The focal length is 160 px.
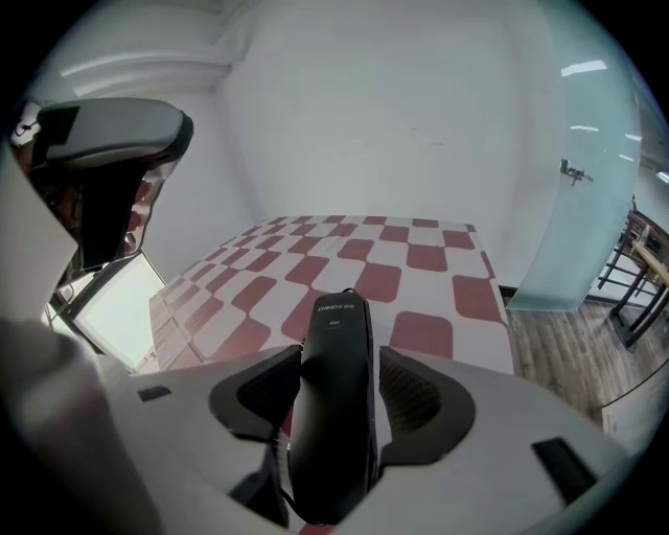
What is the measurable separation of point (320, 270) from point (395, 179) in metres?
0.83

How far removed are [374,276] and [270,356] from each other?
20.3 cm

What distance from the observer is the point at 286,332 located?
0.19m

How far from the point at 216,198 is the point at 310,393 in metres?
1.67

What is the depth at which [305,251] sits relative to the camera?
0.36 m

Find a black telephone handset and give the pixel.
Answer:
[332, 440]

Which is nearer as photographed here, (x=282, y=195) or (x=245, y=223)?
(x=282, y=195)

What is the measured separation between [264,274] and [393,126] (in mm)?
944

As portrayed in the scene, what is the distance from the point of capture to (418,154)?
68.2cm

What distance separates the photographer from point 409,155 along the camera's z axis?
70.7 cm

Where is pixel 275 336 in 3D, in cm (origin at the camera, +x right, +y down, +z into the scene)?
(-8.0, 9.1, 19.1)

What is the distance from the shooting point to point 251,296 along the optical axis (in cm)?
26.6

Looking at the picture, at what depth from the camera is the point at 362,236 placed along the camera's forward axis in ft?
1.22

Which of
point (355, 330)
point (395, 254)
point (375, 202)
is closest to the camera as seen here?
point (355, 330)

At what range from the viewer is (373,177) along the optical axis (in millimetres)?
861

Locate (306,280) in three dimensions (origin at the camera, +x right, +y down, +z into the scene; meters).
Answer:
(-0.052, 0.022, 0.275)

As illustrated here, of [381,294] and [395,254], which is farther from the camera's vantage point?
[395,254]

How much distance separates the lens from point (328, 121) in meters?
0.74
